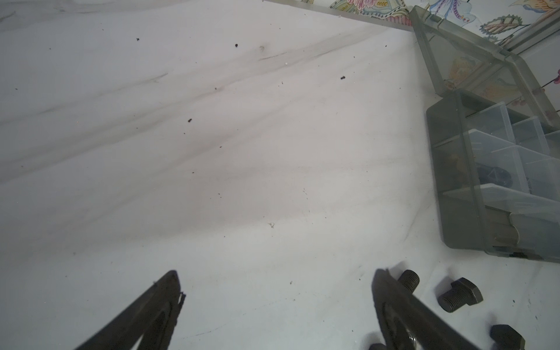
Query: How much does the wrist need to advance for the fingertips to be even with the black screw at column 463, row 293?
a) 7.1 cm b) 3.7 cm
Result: a)
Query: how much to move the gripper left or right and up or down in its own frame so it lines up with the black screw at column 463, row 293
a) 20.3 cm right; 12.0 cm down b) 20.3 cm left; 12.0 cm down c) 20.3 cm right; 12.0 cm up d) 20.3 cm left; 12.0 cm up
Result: a)
